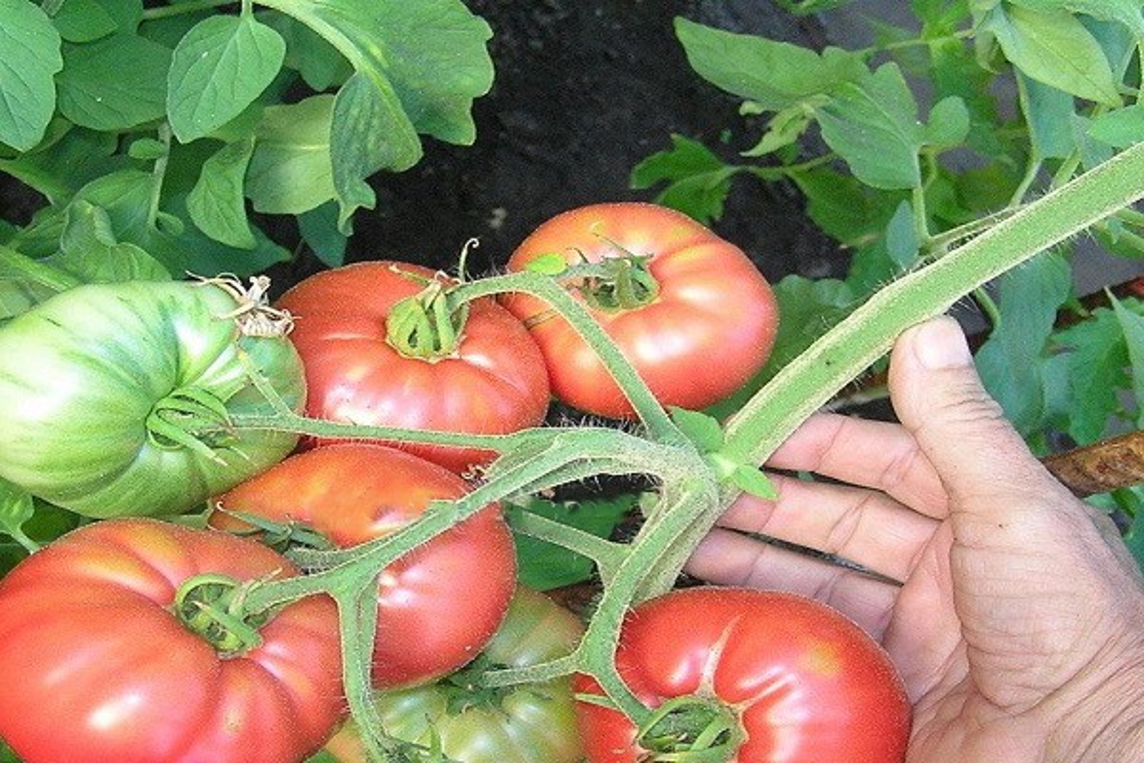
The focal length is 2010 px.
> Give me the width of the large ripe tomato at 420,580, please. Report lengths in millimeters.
70 millimeters
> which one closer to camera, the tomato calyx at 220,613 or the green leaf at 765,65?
the tomato calyx
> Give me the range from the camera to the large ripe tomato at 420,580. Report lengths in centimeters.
51.9 centimeters
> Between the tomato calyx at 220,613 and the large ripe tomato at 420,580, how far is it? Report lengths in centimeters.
6.3 centimeters
